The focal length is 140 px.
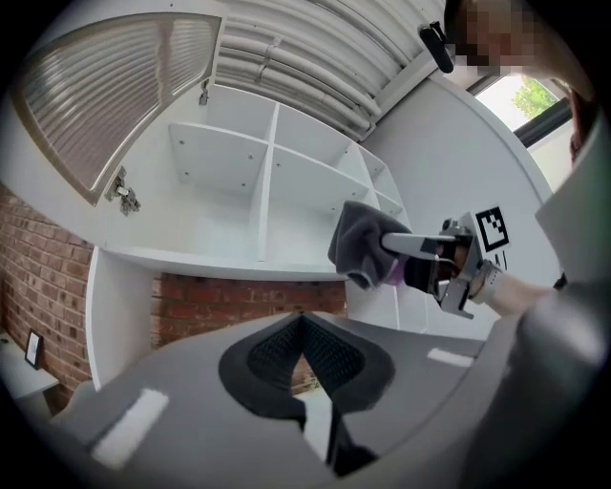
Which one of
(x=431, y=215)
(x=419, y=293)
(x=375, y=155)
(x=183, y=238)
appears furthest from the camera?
(x=375, y=155)

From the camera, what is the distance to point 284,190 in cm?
51.7

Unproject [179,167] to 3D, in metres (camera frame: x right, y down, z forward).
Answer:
(-0.395, -0.242, 0.344)

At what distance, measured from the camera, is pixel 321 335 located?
0.082m

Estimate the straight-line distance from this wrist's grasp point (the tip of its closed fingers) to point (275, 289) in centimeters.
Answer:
45.7

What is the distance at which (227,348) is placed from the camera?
0.056 meters

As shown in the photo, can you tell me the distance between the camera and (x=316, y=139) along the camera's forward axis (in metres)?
0.615

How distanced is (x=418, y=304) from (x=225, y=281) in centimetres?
80.6

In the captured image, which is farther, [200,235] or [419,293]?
[419,293]

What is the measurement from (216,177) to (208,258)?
0.364 metres

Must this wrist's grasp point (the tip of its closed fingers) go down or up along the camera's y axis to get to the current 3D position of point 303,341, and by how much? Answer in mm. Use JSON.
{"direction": "down", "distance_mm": 24}

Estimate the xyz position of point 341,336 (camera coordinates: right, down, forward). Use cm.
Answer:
(2.1, 5.2, 7.0)

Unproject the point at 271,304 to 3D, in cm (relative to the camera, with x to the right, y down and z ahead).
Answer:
(-12.0, 22.9, 50.9)

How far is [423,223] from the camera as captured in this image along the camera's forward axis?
2.658ft

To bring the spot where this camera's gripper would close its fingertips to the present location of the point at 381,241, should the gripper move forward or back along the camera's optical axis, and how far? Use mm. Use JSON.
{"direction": "forward", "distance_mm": 94}

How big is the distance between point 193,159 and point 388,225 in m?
0.525

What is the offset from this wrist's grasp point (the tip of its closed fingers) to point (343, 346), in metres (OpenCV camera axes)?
(0.013, 0.002, -0.044)

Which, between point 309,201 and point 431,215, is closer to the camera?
point 309,201

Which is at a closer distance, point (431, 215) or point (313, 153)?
point (313, 153)

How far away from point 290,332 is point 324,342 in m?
0.024

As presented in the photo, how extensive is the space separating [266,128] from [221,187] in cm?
30.7

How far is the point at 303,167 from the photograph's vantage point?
0.417 metres

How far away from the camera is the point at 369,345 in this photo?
59 millimetres

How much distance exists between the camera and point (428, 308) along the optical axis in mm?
695

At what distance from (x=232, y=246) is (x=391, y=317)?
0.567 metres

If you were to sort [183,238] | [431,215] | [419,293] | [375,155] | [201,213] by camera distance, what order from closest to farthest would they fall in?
[183,238]
[201,213]
[419,293]
[431,215]
[375,155]

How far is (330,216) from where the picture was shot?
2.328 ft
